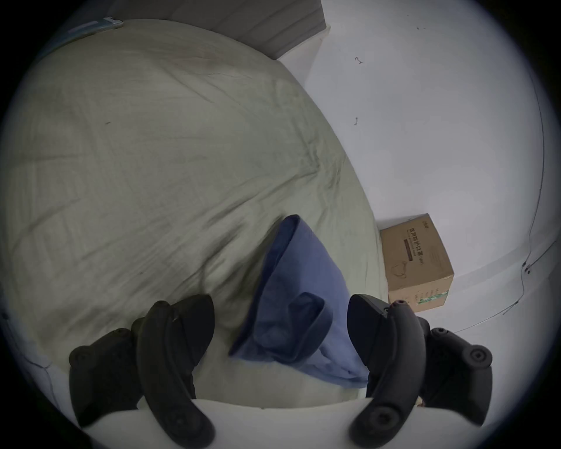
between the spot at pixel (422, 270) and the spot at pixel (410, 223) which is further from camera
spot at pixel (410, 223)
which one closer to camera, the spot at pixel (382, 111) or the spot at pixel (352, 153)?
spot at pixel (382, 111)
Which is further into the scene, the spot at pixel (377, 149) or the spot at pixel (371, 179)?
spot at pixel (371, 179)
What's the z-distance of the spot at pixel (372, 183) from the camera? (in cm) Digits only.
105.1
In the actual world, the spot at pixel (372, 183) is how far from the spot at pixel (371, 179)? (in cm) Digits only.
2.9
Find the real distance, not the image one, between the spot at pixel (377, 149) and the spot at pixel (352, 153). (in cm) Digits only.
17.3
